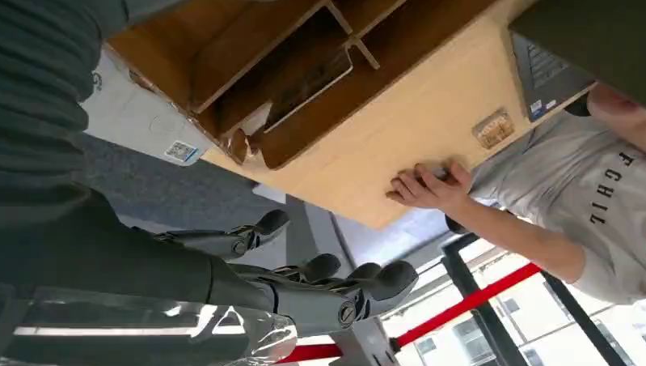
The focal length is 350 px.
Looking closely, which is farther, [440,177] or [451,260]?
[451,260]

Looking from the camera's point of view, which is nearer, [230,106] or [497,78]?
[230,106]

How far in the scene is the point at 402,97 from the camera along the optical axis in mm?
435

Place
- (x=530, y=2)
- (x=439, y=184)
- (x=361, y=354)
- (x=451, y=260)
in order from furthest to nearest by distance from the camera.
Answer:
(x=451, y=260)
(x=361, y=354)
(x=439, y=184)
(x=530, y=2)

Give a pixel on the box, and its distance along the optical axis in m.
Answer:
[222, 52], 0.218 m

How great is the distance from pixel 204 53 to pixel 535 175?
900mm

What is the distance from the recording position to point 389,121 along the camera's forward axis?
46.3cm

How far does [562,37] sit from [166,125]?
1.229 feet

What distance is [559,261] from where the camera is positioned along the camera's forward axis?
0.75 meters

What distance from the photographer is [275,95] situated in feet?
0.68

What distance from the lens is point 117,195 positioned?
1434mm

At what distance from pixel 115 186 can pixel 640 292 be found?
165.9cm

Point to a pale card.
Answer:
(258,118)

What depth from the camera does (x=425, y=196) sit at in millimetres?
601

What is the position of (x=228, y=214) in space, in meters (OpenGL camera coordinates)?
(-0.485, -0.160, -1.796)

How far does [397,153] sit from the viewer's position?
1.744ft

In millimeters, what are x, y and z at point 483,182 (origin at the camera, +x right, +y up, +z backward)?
(448, 1, -972)

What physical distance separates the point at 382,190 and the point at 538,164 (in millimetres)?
516

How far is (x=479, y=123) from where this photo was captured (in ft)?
1.80
